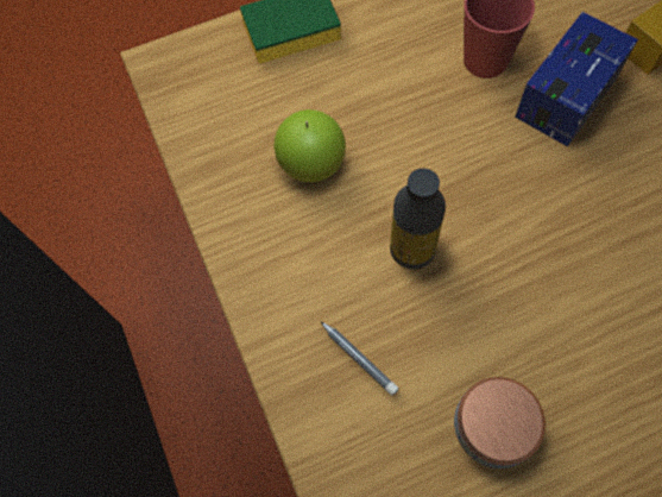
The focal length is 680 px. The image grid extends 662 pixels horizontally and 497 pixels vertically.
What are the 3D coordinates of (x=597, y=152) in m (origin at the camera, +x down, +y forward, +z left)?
(-0.114, 0.803, -0.318)

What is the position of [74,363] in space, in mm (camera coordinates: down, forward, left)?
(190, 1127, 424)

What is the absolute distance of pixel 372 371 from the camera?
2.283ft

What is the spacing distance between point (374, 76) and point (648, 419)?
20.01 inches

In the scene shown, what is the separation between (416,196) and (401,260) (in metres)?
0.13

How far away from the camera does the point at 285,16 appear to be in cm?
86.8

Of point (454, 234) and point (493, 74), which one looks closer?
point (454, 234)

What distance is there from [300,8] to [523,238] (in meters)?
0.41

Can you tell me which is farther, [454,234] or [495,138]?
[495,138]

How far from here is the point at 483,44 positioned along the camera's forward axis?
79.0cm

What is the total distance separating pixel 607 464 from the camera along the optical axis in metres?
0.66

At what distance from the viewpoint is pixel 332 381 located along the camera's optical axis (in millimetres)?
705

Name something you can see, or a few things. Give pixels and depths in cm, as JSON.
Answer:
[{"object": "can", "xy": [499, 422], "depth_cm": 64.6}, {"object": "cup", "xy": [498, 14], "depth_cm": 83.2}, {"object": "sponge", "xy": [290, 23], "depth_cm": 86.3}, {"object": "box", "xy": [574, 77], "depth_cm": 76.8}]

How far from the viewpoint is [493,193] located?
0.79m

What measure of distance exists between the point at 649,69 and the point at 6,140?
162.8 centimetres

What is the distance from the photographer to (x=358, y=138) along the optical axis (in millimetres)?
825

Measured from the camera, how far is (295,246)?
0.77 metres
